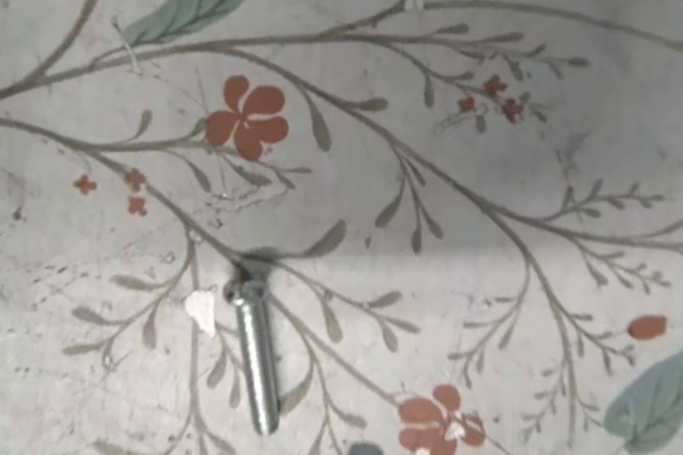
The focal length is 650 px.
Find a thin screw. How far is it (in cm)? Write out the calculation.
Pixel: (247, 290)
Edge pixels: (240, 273), (275, 428)
Apparent size = sqrt((275 - 240)^2 + (428 - 273)^2) = 159 px
Physical size: about 3.3 cm
Depth = focal length * physical size / apparent size = 650 * 3.3 / 159 = 13.5 cm
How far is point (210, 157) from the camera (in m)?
0.13
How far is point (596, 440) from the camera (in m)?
0.15
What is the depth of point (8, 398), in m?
0.14
